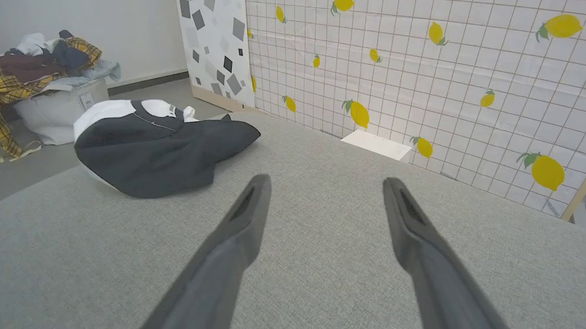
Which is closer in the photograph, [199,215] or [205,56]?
[199,215]

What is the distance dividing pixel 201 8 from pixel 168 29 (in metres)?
0.657

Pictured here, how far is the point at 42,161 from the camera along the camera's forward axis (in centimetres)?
122.0

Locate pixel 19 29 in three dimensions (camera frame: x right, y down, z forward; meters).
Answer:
(-1.343, -0.664, 1.417)

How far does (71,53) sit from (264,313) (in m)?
1.395

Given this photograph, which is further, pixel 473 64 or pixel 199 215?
pixel 473 64

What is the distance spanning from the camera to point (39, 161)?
1222 mm

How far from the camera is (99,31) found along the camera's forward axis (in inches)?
64.62

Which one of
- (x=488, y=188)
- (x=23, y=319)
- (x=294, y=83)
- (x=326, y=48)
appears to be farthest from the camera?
(x=294, y=83)

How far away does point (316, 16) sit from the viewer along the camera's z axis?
3.168ft

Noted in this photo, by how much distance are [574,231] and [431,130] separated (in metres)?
0.594

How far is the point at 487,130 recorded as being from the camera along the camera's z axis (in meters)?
0.758

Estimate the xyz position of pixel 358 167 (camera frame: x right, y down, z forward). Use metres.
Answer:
(0.100, 0.005, 0.427)

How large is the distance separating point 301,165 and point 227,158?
0.107 m

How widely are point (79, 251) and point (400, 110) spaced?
873 millimetres

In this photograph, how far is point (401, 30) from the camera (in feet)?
2.633

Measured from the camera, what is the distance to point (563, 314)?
22.0 centimetres

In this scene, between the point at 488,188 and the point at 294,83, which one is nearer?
the point at 488,188

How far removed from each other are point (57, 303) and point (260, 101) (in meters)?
1.160

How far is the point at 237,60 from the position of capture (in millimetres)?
1331

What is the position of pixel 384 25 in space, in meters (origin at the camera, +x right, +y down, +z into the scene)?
(0.276, -0.423, 0.827)

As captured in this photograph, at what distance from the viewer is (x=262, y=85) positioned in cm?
129.2

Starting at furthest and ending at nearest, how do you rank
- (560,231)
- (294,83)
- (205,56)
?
(205,56) > (294,83) > (560,231)
